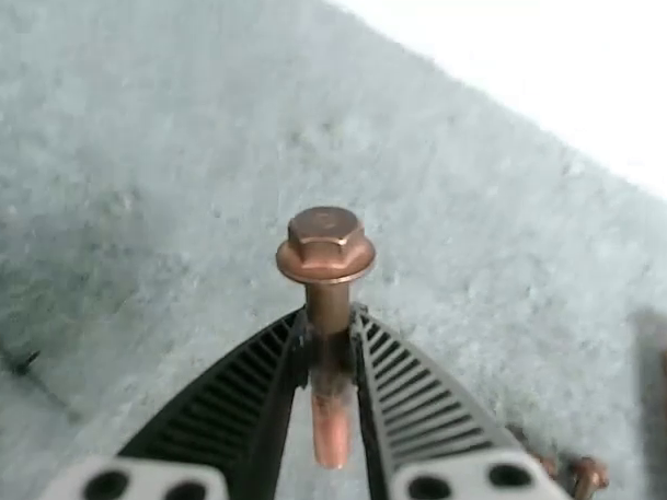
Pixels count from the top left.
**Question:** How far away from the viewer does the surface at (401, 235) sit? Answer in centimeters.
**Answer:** 33.8

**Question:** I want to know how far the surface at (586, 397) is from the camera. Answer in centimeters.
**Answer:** 31.7

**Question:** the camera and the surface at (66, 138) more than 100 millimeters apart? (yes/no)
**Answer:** Yes.

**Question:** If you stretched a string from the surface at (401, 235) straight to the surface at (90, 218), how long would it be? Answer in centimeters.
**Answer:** 19.2

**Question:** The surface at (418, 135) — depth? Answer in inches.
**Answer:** 15.7

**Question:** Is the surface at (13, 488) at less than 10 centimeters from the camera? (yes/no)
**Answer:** No.

